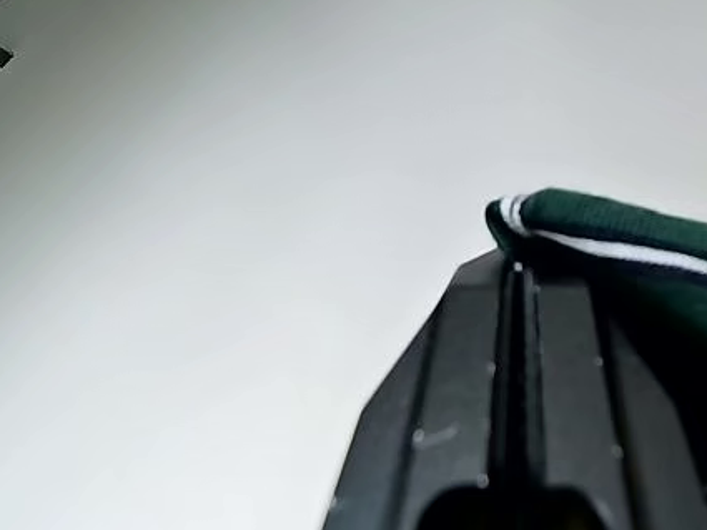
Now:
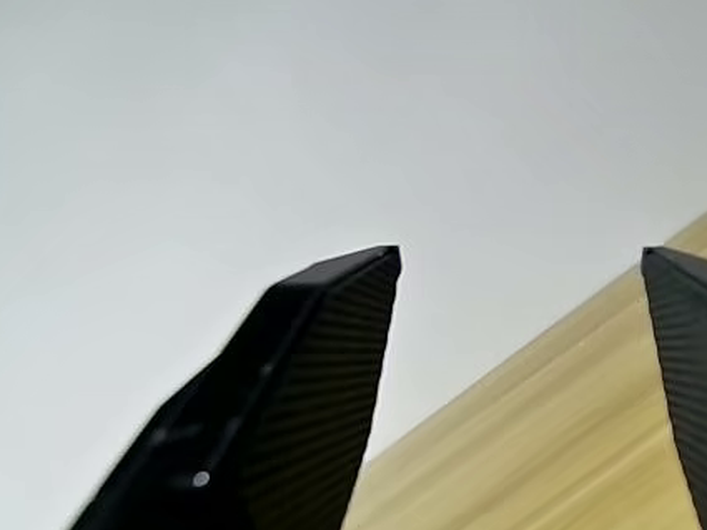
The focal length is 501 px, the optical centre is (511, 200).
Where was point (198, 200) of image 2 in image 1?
[240, 444]
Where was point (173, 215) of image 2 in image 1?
[216, 464]
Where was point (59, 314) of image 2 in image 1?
out of view
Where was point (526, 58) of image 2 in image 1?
hidden
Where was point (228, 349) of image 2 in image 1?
on the gripper
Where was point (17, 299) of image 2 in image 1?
out of view
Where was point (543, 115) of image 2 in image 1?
hidden
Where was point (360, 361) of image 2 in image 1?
on the gripper
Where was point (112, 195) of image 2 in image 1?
[161, 451]
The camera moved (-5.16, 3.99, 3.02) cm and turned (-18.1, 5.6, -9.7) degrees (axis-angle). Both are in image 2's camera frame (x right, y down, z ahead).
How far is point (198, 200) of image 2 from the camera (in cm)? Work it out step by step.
Match in image 1: (240, 444)
Lens distortion: small
Without the rotation = (240, 444) rotated by (18.1, -5.6, 9.7) degrees = (175, 228)
Disparity in y = 228 - 200 = 28 px
Pixels from centre = 228 - 200 = 28 px
Depth = (focal length · move down - pixels from centre · move ahead) / disparity = (501 · 3.99 - 28 · 3.02) / 28 = (1998.99 - 84.56) / 28 = 1914.43 / 28 = 68.4 cm
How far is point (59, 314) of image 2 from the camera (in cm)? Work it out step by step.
Match in image 1: out of view, so can't triangulate
Depth ≈ 69.9 cm
